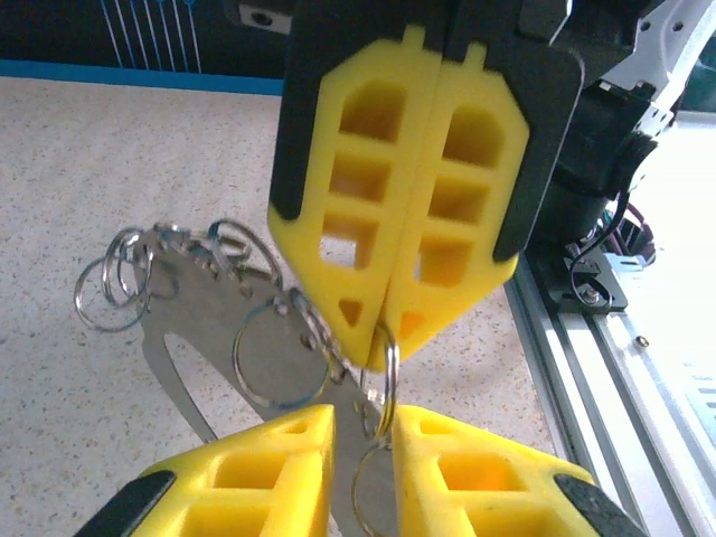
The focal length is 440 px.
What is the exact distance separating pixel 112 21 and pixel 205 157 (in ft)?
0.924

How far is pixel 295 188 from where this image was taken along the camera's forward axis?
0.078 meters

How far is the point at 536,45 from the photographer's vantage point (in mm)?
74

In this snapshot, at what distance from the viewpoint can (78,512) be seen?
233 mm

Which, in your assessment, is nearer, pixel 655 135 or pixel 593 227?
pixel 655 135

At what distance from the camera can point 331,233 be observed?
0.089 metres

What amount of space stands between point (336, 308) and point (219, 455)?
0.108ft

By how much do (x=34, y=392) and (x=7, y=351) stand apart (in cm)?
4.3

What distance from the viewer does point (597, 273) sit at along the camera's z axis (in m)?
0.378

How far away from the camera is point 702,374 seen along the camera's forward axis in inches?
12.83

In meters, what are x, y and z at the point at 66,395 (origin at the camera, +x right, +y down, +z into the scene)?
(-0.187, 0.082, 0.277)

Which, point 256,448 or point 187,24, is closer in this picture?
point 256,448

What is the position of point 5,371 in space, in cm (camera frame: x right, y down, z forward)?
(-23.3, 6.9, 28.4)

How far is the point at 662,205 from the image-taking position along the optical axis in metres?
0.475

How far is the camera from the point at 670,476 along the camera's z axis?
0.272m

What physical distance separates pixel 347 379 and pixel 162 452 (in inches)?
8.20

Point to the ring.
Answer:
(391,363)

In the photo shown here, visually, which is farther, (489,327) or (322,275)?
(489,327)
